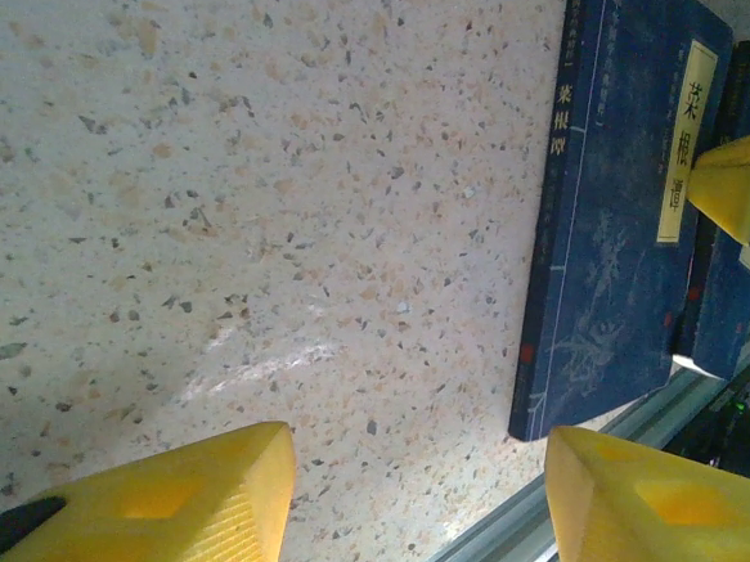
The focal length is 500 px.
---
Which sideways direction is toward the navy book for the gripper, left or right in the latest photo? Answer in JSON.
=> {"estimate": "right"}
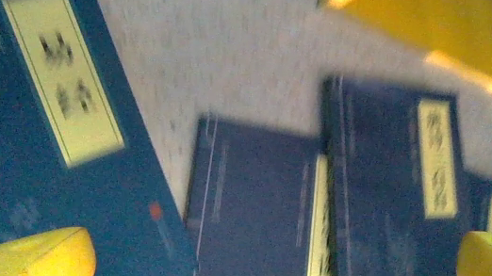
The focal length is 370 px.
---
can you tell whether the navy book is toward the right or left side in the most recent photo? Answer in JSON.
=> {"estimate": "left"}
